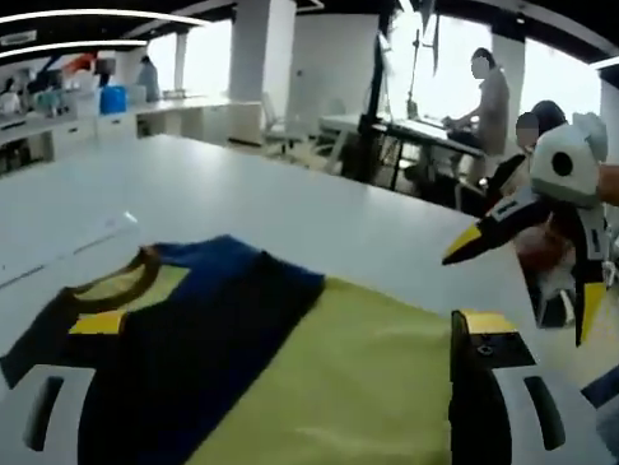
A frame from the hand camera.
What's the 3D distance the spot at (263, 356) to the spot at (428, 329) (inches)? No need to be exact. 6 in
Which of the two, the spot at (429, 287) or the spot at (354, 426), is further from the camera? The spot at (429, 287)
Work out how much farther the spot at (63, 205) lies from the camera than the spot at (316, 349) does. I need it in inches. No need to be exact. 5 in
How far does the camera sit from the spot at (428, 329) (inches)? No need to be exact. 10 in
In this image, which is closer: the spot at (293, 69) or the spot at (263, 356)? The spot at (263, 356)
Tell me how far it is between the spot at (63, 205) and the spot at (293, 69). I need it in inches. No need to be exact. 184 in
